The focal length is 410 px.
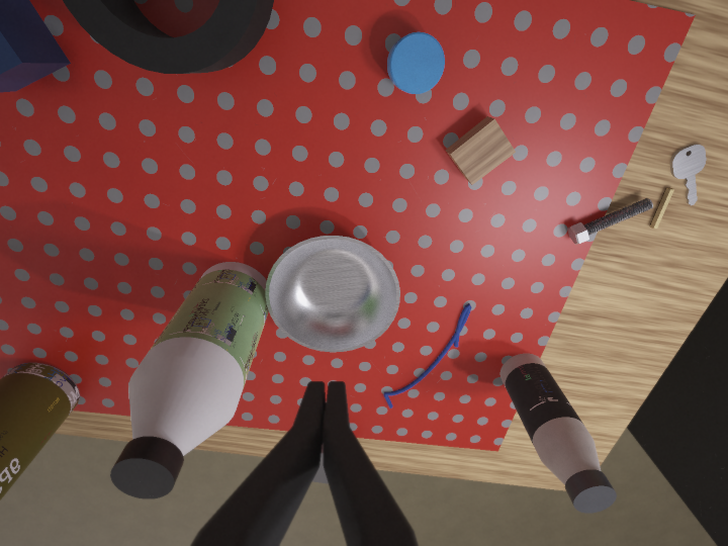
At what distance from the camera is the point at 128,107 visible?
291mm

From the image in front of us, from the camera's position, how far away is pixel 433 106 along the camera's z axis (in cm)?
29.7

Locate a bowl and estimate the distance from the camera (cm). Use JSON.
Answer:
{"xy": [333, 293], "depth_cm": 36.0}

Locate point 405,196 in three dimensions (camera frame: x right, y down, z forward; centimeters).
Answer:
(3.4, -6.1, 32.7)

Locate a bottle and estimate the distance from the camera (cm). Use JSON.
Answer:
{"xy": [191, 377], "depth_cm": 23.0}

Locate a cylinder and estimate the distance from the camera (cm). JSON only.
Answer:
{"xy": [416, 63], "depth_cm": 26.4}

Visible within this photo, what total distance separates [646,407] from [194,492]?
1.397m

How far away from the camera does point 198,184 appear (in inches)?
12.50

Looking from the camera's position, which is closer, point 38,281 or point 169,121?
point 169,121

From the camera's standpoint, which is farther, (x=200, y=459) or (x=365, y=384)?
(x=200, y=459)

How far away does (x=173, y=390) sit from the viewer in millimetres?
224

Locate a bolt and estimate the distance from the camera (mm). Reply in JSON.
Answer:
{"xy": [606, 220], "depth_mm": 330}

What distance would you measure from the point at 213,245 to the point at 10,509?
1.754 m

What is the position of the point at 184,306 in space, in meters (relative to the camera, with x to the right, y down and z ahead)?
(-0.127, 0.024, 0.290)

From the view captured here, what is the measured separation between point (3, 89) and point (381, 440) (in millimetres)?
440

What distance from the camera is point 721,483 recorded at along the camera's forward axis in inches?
19.64

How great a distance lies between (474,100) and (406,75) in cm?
6.0

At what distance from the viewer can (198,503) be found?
4.705 ft

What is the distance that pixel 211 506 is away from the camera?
144.4 cm

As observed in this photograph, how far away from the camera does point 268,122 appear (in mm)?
299

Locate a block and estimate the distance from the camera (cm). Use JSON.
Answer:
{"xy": [480, 150], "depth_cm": 29.6}

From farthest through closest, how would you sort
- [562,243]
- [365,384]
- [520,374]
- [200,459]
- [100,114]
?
[200,459]
[365,384]
[520,374]
[562,243]
[100,114]
